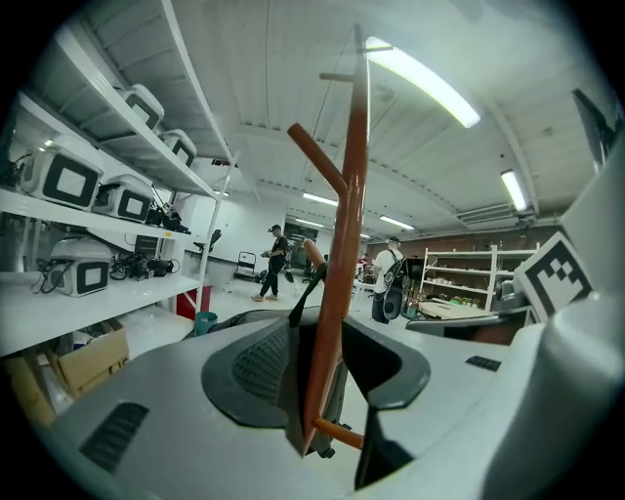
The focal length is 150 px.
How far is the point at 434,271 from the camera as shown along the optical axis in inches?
148.66

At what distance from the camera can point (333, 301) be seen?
0.145 metres

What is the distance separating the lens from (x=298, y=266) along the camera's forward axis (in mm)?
5295

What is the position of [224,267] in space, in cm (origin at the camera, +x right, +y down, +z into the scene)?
(-294.9, 61.4, 435.1)

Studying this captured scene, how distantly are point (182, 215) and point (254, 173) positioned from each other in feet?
8.659

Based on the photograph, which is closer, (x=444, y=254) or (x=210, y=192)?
(x=210, y=192)

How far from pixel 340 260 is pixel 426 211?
438.5cm

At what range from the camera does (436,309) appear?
1.424 m

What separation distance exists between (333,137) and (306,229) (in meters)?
3.594

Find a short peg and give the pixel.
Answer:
(337, 434)

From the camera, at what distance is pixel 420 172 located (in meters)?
2.064

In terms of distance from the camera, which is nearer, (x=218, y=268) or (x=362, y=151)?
(x=362, y=151)

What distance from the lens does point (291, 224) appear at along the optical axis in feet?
16.956

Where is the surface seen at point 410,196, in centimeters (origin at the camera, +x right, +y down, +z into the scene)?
(216.9, -116.9, 290.0)

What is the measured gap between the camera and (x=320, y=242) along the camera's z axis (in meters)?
5.334

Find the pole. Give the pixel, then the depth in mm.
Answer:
[342, 245], 149 mm

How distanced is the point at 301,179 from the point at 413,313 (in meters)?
4.314

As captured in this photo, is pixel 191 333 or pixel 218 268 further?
pixel 218 268

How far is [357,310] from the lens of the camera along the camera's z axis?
128.62 inches
